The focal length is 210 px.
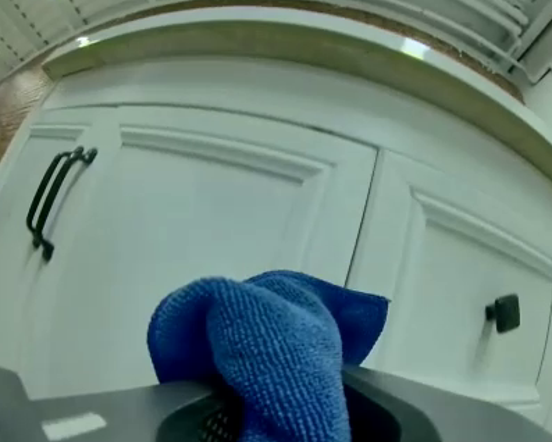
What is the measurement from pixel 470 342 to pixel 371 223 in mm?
124

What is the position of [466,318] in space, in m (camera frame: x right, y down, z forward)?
(0.143, 0.069, 0.108)

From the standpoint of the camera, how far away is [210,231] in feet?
0.492

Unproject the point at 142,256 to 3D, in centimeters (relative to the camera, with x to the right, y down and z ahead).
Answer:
(-10.4, 2.4, 14.9)

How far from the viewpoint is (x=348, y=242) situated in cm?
13.5

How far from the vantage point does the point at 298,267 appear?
5.26 inches

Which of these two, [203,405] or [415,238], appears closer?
[203,405]

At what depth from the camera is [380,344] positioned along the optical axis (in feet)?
0.361

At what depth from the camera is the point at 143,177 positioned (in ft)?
0.572

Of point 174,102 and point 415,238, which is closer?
point 415,238

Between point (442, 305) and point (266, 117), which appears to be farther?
point (266, 117)

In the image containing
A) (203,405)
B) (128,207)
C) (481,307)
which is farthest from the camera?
(128,207)

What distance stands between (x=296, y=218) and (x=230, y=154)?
3.01 inches

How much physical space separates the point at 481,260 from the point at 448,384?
10.3 centimetres

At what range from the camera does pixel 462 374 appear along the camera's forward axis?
9.2 centimetres

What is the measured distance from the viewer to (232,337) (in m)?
0.059

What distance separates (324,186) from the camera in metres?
0.151

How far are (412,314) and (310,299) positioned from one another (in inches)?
3.44

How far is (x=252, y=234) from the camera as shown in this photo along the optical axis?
14.6 cm

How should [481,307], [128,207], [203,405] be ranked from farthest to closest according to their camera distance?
1. [128,207]
2. [481,307]
3. [203,405]

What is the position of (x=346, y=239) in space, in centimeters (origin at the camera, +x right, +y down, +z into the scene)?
(4.8, 1.2, 13.6)

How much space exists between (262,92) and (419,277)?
20.9cm
